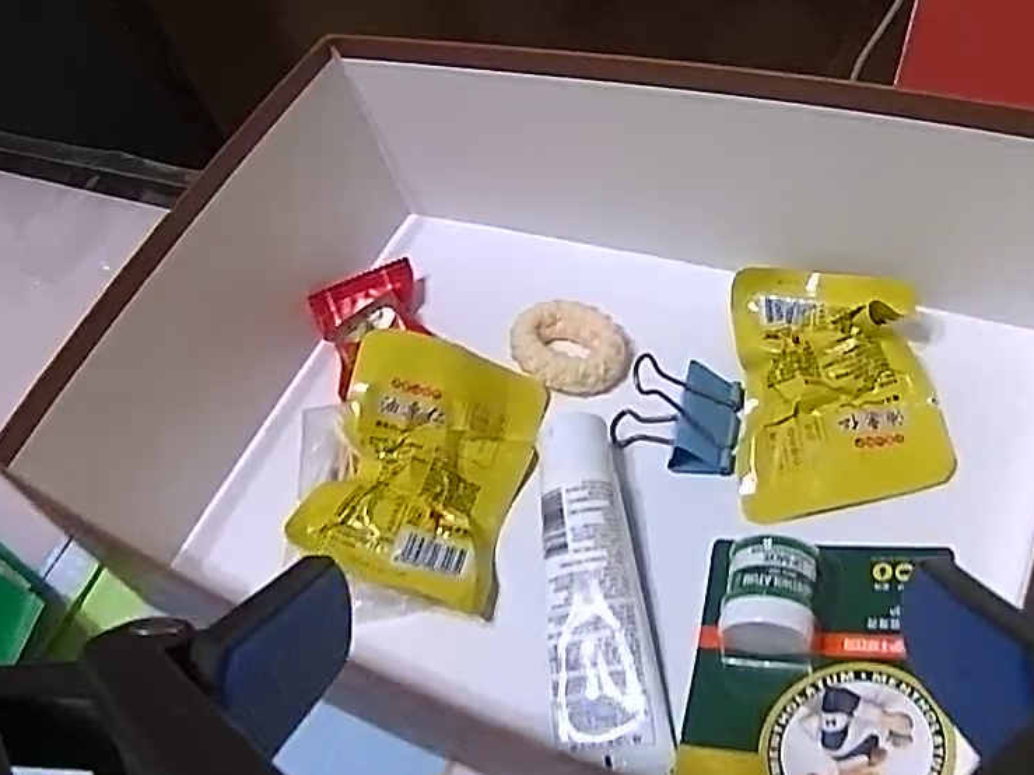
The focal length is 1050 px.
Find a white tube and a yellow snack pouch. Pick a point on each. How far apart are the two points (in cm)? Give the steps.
White tube: pixel (595, 592), depth ≈ 35.9 cm
Yellow snack pouch: pixel (424, 480), depth ≈ 39.3 cm
Gap in the image plane ≈ 7.5 cm
Depth gap = 39.3 - 35.9 = 3.4 cm
Straight-line distance = sqrt(gap in the image plane^2 + depth gap^2) = sqrt(7.5^2 + 3.4^2) = 8.2 cm
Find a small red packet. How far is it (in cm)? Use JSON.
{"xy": [364, 301], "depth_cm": 47.9}
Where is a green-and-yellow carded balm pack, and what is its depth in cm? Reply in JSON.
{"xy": [823, 676], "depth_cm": 33.9}
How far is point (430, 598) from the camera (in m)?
0.369
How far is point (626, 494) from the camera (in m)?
0.405
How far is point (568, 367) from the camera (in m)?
0.429
